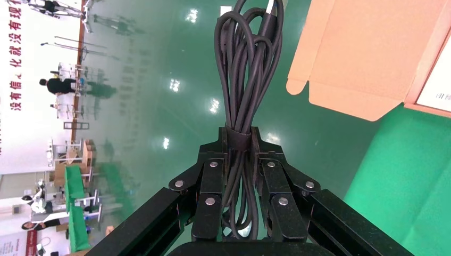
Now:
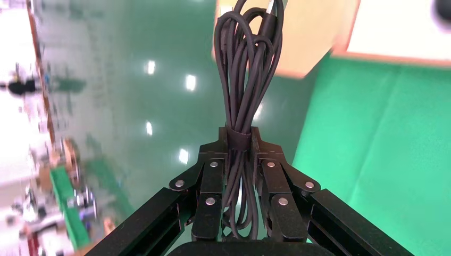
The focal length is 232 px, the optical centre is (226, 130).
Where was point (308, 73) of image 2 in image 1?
[375, 121]
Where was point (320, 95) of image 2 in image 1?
[383, 139]
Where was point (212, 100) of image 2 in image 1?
[267, 127]
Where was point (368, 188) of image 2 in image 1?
[425, 233]
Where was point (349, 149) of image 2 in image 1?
[408, 192]
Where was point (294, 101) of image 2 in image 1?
[355, 141]
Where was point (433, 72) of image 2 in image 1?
out of view
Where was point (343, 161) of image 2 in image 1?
[399, 203]
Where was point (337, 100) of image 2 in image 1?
[401, 146]
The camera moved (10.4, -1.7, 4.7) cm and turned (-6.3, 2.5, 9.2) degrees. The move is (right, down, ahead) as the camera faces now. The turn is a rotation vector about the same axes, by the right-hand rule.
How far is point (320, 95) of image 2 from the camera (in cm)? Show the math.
In image 1: (383, 139)
Lens distortion: small
Corrected for the turn = (383, 139) rotated by (6.3, -2.5, -9.2) degrees = (367, 90)
Parallax in x = 367 − 320 = 47 px
Pixels from centre = 367 − 226 = 141 px
Depth = (focal length × move right − pixels from centre × move ahead) / parallax = (232 × 10.4 − 141 × 4.7) / 47 = (2412.8 − 662.7) / 47 = 1750.1 / 47 = 37.2 cm
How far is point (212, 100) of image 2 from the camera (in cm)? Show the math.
In image 1: (267, 127)
Lens distortion: small
Corrected for the turn = (267, 127) rotated by (6.3, -2.5, -9.2) degrees = (254, 96)
Parallax in x = 254 − 212 = 42 px
Pixels from centre = 254 − 226 = 28 px
Depth = (focal length × move right − pixels from centre × move ahead) / parallax = (232 × 10.4 − 28 × 4.7) / 42 = (2412.8 − 131.6) / 42 = 2281.2 / 42 = 54.3 cm
